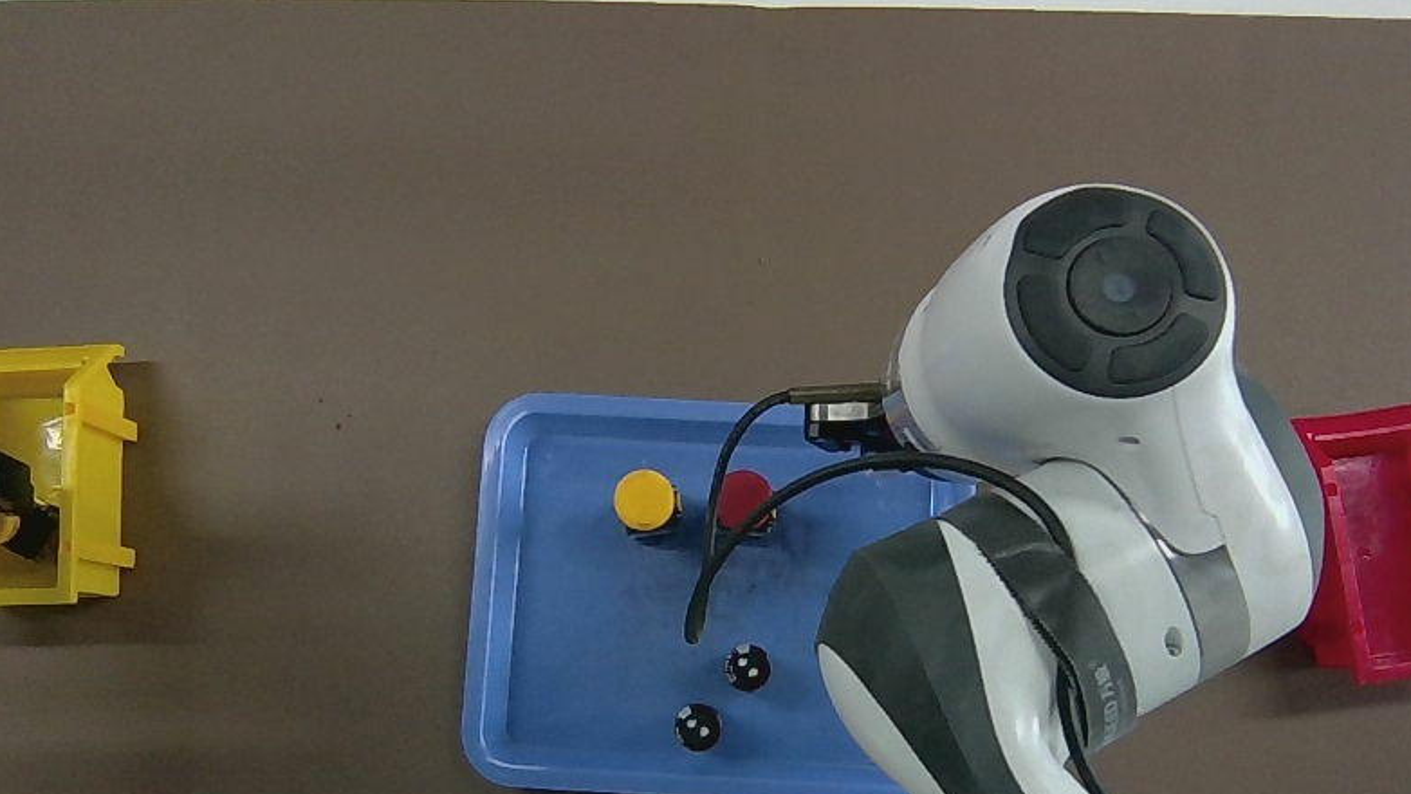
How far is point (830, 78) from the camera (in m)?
0.892
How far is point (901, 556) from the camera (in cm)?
42.7
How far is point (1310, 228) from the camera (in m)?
0.881
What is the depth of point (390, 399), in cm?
87.4
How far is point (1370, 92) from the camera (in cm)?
88.9
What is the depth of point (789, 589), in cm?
85.0
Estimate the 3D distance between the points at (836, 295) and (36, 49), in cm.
60.4
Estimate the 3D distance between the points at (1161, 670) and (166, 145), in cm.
79.4
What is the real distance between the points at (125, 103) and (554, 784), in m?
0.575
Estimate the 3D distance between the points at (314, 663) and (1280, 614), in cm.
64.2
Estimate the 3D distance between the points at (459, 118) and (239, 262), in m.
0.187
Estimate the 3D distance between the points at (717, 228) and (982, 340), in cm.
51.8
